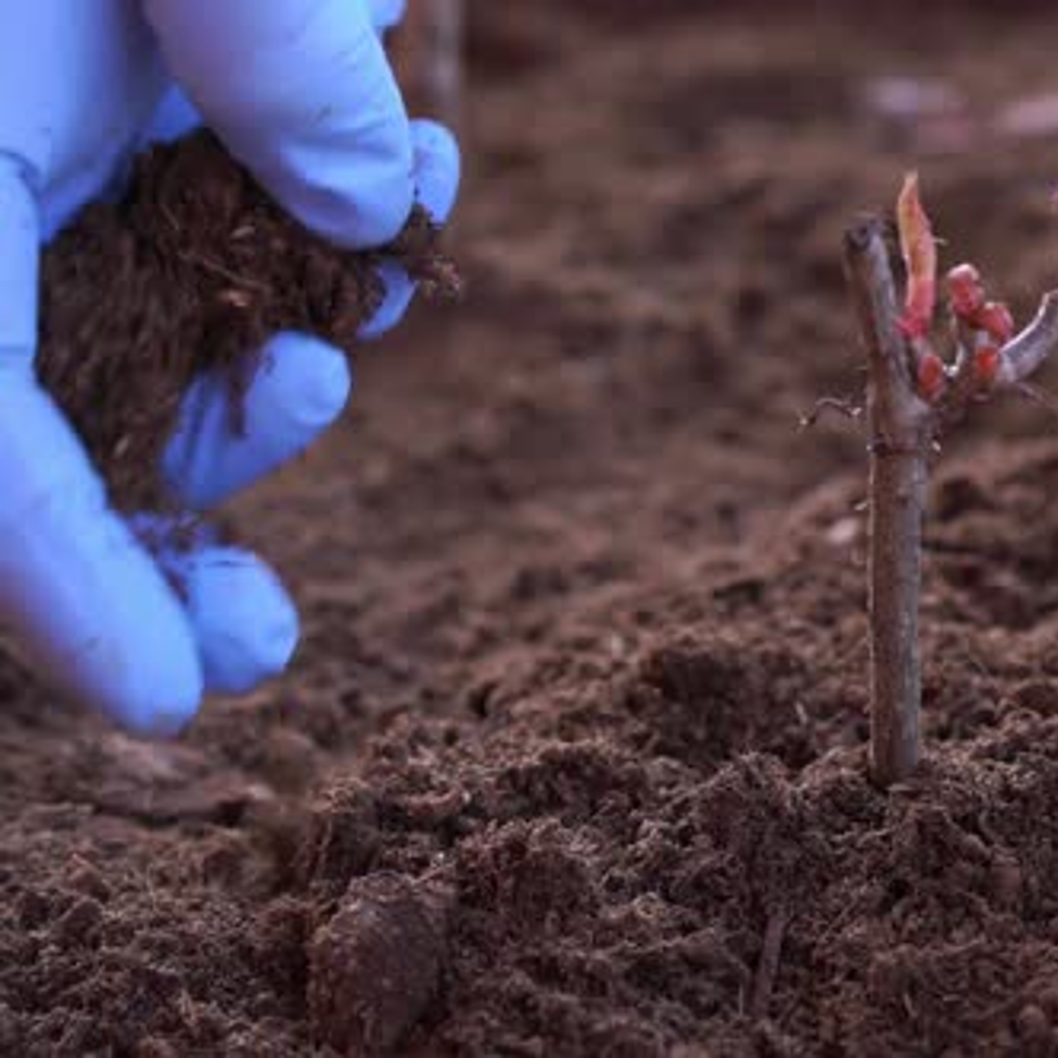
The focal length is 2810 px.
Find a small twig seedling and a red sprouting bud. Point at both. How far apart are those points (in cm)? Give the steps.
Small twig seedling: pixel (941, 406), depth: about 47.2 cm
Red sprouting bud: pixel (916, 259), depth: about 45.4 cm
Gap across the image: about 2.3 cm
Depth gap = 47.2 - 45.4 = 1.8 cm
Distance = sqrt(gap across the image^2 + depth gap^2) = sqrt(2.3^2 + 1.8^2) = 2.9 cm
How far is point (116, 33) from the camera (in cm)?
50.1
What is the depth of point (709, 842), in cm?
49.7
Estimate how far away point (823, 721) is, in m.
0.543
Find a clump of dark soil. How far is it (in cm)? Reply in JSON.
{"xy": [192, 301], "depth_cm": 51.0}
